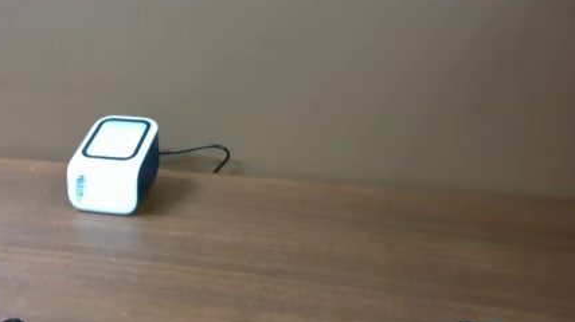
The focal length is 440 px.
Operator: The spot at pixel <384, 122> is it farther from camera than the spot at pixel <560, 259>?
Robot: yes
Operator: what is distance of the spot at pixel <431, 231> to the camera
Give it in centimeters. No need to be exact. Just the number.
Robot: 52
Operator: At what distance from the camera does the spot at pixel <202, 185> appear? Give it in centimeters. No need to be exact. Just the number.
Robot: 59
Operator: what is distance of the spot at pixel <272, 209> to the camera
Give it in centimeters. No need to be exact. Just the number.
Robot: 54
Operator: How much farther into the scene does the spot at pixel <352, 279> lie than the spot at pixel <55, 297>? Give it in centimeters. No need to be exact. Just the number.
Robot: 6
